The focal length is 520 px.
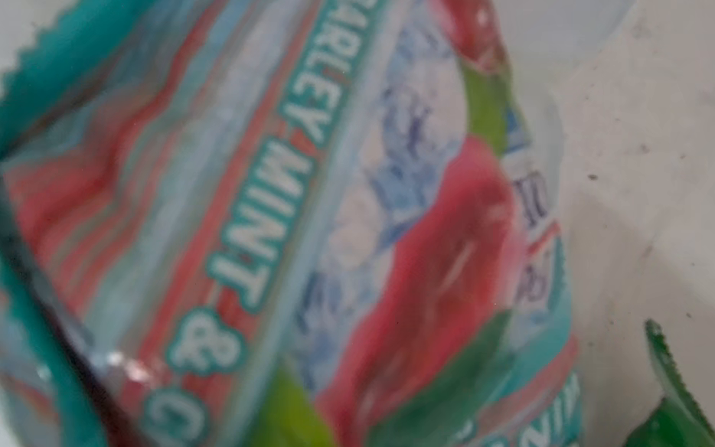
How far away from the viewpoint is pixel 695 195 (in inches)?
6.13

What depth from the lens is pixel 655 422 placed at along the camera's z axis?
0.369 ft

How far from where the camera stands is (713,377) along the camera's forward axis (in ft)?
0.564

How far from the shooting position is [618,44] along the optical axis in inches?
5.41

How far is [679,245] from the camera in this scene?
0.514 feet

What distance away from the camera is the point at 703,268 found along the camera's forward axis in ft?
0.530

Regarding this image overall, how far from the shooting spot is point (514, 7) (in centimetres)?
12.5

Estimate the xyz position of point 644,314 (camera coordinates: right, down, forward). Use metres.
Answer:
(0.082, 0.025, 0.157)

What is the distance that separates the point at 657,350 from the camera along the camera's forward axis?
0.405ft

